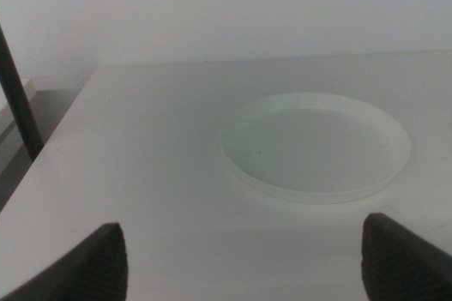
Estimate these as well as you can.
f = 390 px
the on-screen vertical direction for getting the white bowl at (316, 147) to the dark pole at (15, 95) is up
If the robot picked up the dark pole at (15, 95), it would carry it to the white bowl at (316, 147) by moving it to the right in the frame.
